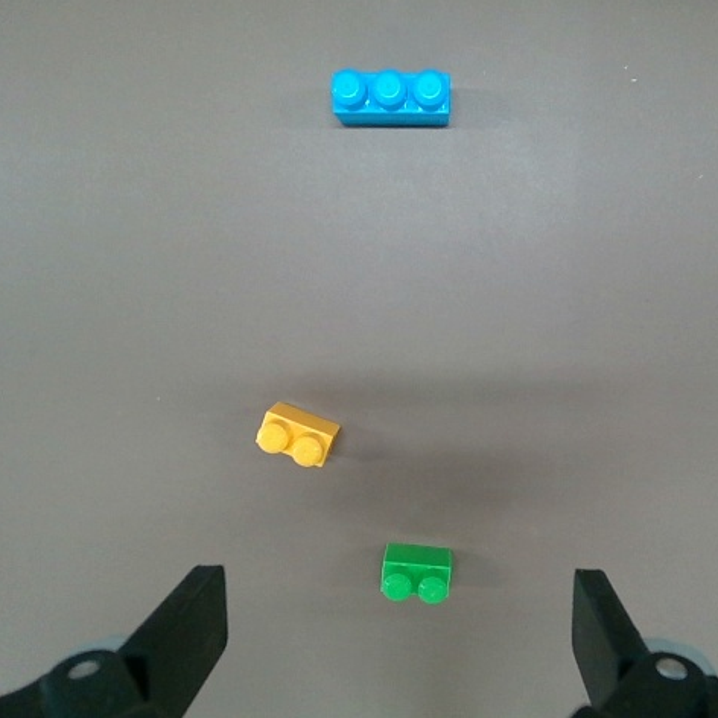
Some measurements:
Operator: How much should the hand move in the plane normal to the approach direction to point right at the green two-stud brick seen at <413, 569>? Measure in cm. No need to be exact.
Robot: It's 1 cm left and 16 cm down in the gripper's frame.
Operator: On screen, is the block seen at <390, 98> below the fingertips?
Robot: No.
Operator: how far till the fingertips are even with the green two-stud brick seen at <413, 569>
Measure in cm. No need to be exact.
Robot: 36 cm ahead.
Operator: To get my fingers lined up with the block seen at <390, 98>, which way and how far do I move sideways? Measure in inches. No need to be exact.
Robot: It comes to 1 in left.
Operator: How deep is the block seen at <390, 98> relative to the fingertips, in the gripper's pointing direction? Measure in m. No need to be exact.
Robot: About 0.32 m, forward only.
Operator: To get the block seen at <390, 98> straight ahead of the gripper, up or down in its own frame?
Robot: For pointing at the block seen at <390, 98>, the required vertical shift in the gripper's own frame is up.
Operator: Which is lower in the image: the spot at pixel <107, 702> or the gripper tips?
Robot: The spot at pixel <107, 702> is lower in the image.
